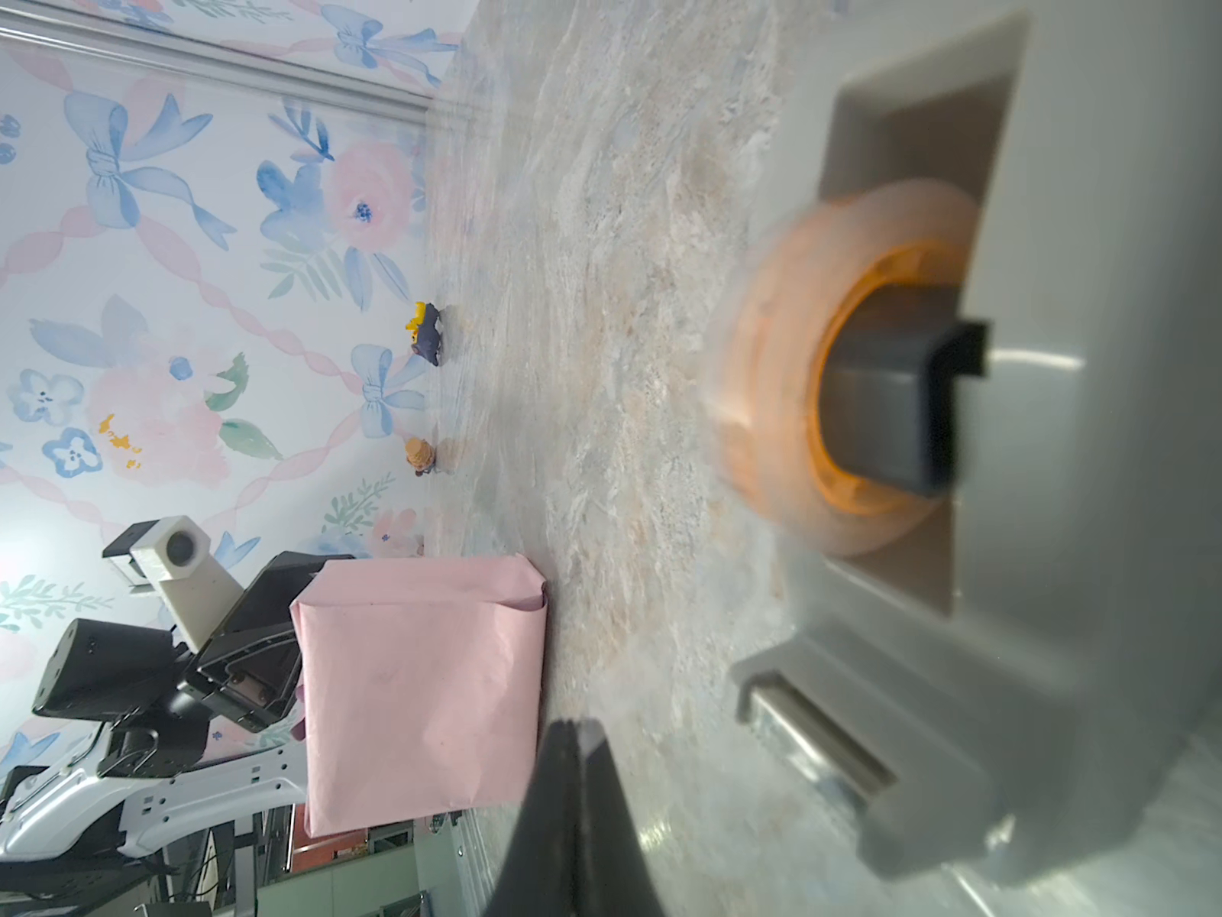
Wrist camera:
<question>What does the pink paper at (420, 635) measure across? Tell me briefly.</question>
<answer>About 0.130 metres, judging by the image.</answer>
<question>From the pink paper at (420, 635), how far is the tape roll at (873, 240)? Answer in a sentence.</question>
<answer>That's roughly 0.285 metres.</answer>
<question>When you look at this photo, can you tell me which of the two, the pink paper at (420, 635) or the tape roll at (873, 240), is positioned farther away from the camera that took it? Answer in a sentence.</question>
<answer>The pink paper is the farther one.</answer>
